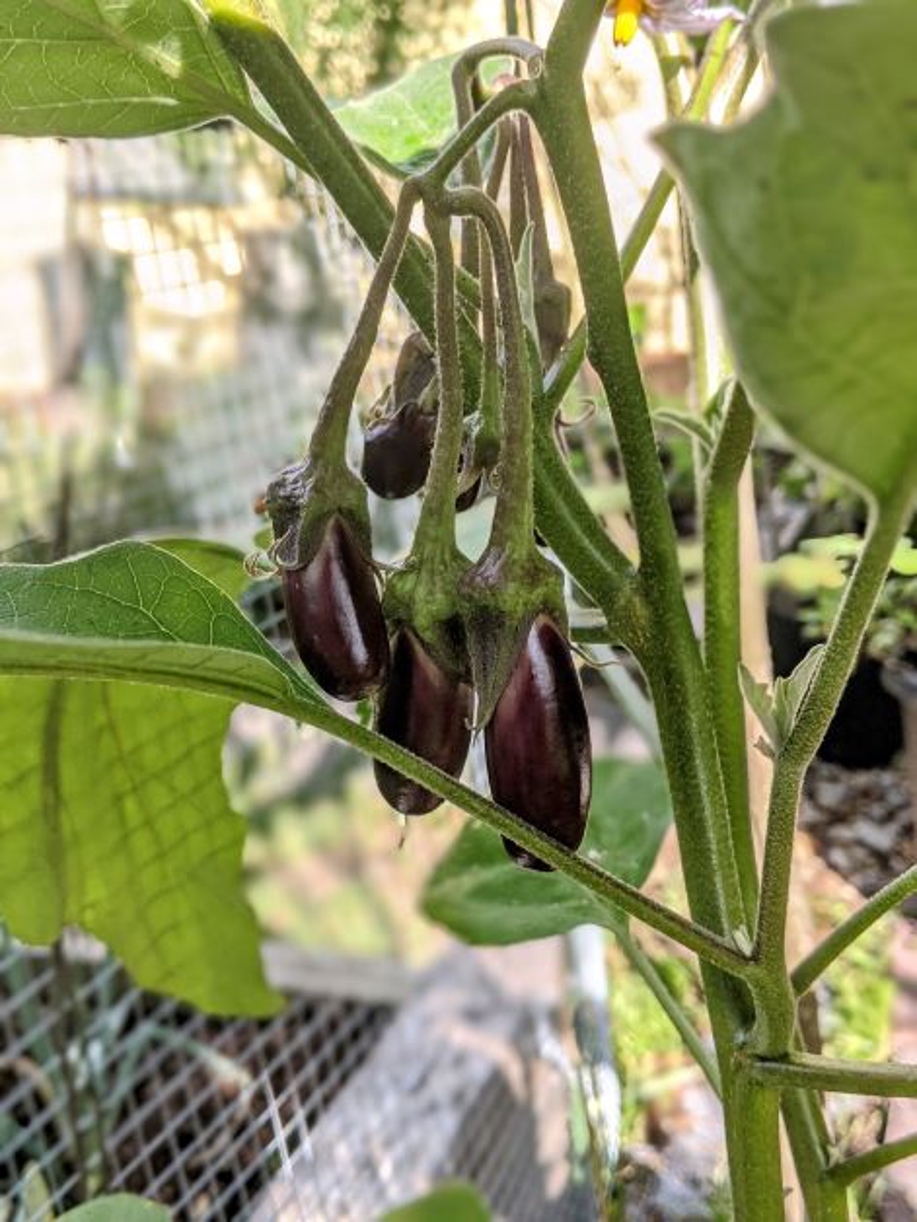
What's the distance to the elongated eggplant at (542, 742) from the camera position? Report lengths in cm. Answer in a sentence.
The camera sees the elongated eggplant at (542, 742) at a depth of 33.7 cm.
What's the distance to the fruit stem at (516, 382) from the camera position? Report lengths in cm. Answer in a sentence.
The camera sees the fruit stem at (516, 382) at a depth of 34.2 cm.
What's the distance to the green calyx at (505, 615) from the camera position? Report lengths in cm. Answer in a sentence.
The camera sees the green calyx at (505, 615) at a depth of 34.3 cm.
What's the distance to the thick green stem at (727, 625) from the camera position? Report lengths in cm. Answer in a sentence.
The camera sees the thick green stem at (727, 625) at a depth of 40.2 cm.
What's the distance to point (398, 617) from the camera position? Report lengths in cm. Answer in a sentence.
The camera sees point (398, 617) at a depth of 35.2 cm.
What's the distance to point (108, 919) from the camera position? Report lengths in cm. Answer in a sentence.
The camera sees point (108, 919) at a depth of 49.9 cm.
